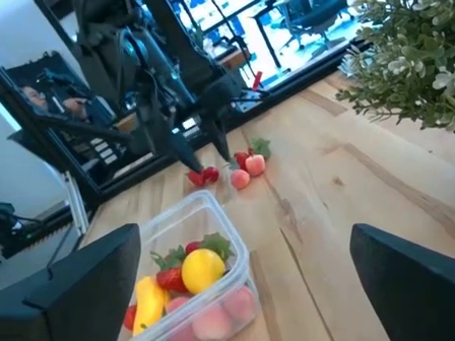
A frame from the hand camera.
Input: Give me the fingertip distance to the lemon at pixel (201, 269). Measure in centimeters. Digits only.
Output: 22.0
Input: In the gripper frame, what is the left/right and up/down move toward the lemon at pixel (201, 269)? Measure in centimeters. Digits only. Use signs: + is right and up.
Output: -3.3, -13.4
